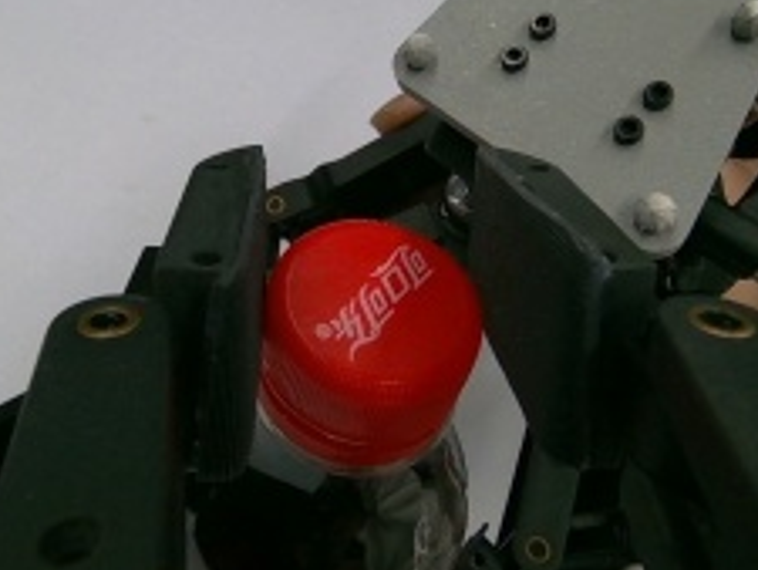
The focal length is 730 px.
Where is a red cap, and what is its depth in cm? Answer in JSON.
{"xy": [372, 298], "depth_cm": 10.3}
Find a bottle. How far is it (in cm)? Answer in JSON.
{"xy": [331, 531], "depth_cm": 12.3}
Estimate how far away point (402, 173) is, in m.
0.181
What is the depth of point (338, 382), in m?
0.096
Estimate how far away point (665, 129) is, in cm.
10.7
